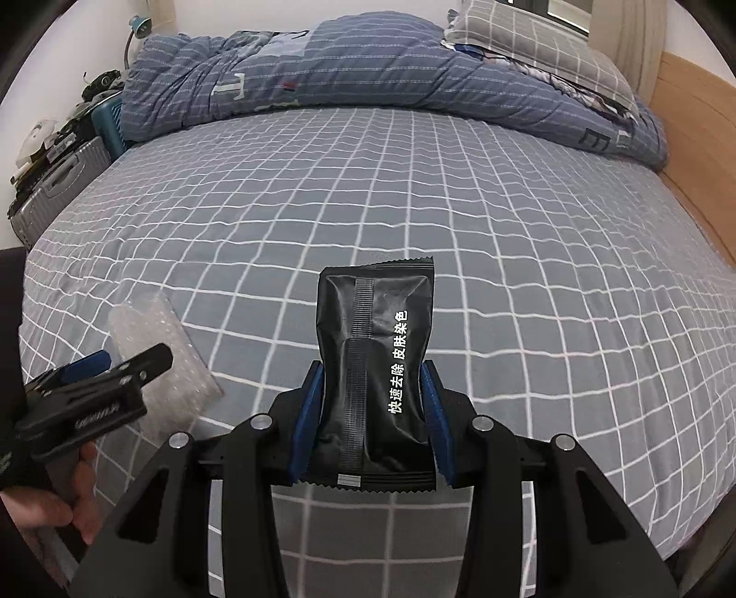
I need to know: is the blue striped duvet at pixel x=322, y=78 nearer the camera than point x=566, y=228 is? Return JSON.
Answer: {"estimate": false}
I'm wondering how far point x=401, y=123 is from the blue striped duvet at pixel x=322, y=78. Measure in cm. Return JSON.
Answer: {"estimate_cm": 26.3}
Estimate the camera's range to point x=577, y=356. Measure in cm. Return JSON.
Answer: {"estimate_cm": 20.1}
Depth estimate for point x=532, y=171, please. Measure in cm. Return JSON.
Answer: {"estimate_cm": 43.6}
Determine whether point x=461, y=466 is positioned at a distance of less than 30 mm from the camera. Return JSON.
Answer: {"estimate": false}
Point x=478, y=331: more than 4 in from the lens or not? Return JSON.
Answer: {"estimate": true}
